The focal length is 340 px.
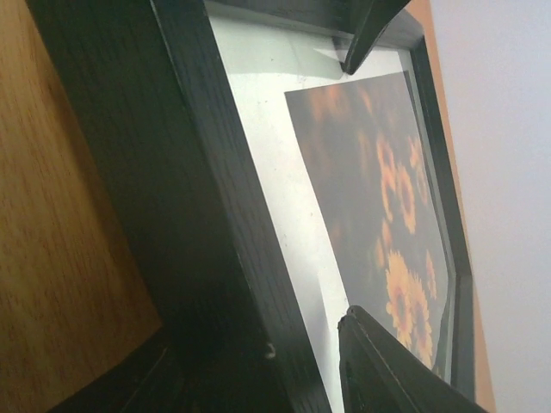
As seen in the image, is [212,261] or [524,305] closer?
[212,261]

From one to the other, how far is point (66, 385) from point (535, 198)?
65.8 centimetres

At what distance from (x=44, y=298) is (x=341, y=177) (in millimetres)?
131

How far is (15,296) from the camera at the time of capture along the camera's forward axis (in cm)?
8.7

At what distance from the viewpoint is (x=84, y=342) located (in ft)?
0.324

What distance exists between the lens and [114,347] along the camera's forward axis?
4.12 inches

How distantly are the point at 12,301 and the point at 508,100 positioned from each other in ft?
2.161

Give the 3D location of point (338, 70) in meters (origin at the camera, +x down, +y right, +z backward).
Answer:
(-0.073, 0.036, -0.185)

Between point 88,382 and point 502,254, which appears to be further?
point 502,254

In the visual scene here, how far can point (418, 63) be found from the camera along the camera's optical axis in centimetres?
35.3

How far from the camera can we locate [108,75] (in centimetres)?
6.8

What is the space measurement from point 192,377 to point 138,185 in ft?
0.156

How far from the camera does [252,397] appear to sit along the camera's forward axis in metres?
0.081

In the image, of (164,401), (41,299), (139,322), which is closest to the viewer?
(164,401)

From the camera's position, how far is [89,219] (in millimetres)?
104

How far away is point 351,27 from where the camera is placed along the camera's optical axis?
160 mm

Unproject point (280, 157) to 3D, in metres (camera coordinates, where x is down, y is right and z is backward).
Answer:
(-0.018, 0.003, -0.129)

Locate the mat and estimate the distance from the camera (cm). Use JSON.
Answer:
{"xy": [275, 155], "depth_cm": 12.7}
